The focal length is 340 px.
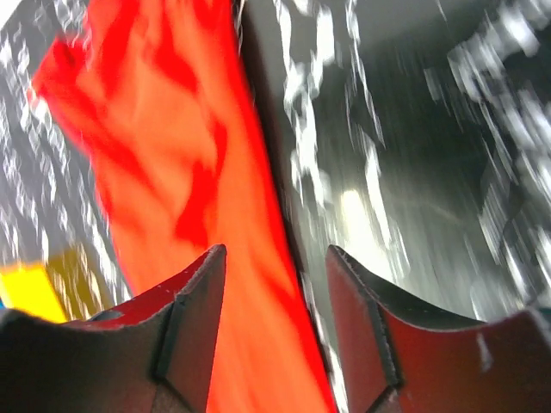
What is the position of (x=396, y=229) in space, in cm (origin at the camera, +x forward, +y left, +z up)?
(21.0, -7.3, -1.2)

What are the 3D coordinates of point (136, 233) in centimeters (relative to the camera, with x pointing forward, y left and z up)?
(35.8, 15.2, -2.5)

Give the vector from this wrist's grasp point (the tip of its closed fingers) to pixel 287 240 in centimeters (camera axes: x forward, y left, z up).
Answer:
(10.9, -0.9, -0.4)

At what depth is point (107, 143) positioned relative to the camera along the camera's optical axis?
1.106 ft

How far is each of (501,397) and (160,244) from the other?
1.099 ft

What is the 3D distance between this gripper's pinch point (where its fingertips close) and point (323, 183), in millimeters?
93

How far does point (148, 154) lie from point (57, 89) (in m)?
0.15

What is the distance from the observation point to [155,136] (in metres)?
0.30

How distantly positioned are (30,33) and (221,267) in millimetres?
401

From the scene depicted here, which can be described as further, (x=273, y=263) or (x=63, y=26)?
(x=63, y=26)

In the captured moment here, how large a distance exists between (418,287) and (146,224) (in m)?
0.26

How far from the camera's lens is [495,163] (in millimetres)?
173

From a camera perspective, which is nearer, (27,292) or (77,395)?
(77,395)

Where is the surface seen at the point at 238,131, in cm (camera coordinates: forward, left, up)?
(24.5, 3.0, 5.7)

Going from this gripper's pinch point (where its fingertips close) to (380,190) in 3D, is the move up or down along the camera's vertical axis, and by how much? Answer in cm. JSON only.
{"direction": "up", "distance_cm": 3.2}

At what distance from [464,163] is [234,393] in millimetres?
306

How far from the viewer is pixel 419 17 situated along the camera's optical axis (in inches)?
6.81

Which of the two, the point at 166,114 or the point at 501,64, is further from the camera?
the point at 166,114

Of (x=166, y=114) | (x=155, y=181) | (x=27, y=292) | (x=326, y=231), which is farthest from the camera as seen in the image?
(x=27, y=292)

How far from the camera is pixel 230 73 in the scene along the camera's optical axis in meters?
0.24

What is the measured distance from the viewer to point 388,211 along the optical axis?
0.687 feet

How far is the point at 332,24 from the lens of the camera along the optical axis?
19.7cm

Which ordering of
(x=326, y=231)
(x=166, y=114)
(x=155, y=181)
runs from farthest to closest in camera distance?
(x=155, y=181) > (x=166, y=114) > (x=326, y=231)

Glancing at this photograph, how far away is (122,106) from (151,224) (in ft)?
0.38

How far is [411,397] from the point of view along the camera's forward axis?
0.06 m

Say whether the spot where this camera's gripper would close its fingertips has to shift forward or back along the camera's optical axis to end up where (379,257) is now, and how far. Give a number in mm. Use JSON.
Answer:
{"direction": "forward", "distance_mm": 72}

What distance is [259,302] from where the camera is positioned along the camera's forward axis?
28.3 cm
